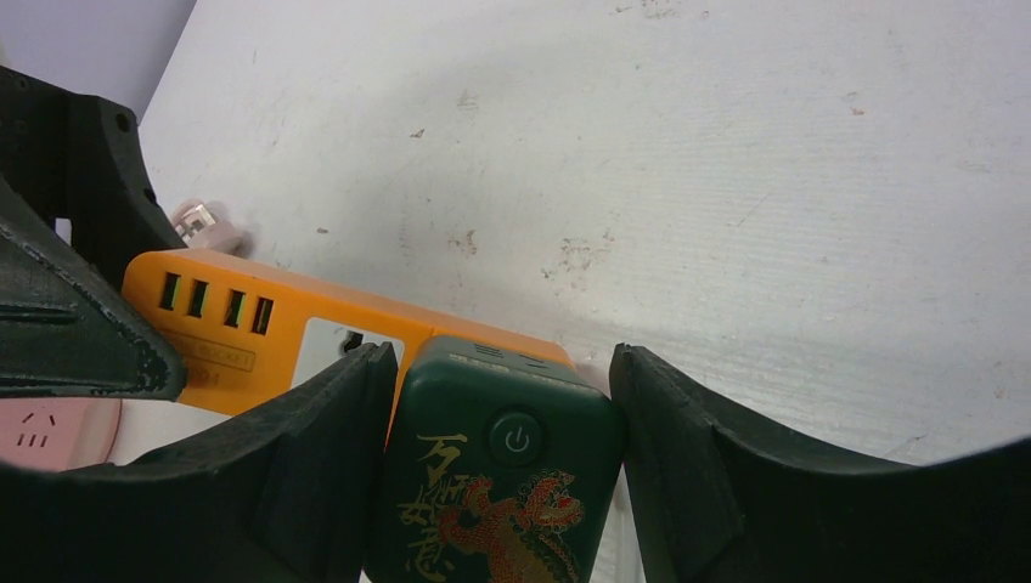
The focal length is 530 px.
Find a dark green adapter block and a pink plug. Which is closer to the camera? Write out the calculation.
Dark green adapter block: at (506, 446), depth ~ 12.0 cm
Pink plug: at (58, 431), depth ~ 37.2 cm
Depths: 12.0 < 37.2
Closer to the camera: dark green adapter block
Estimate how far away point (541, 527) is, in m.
0.120
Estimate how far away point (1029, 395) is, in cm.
15.5
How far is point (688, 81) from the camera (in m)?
0.250
